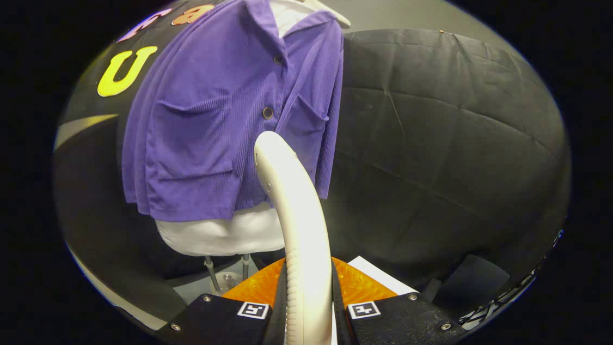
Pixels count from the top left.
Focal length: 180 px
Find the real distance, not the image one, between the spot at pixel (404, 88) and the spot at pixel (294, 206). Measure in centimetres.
71.9 centimetres
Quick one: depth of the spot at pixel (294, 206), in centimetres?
12.1 centimetres
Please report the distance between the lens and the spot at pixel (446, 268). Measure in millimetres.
399 millimetres
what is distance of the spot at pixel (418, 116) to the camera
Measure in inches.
20.6 inches
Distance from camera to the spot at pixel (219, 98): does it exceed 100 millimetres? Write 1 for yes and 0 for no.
1
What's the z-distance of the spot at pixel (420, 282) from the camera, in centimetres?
46.9 centimetres
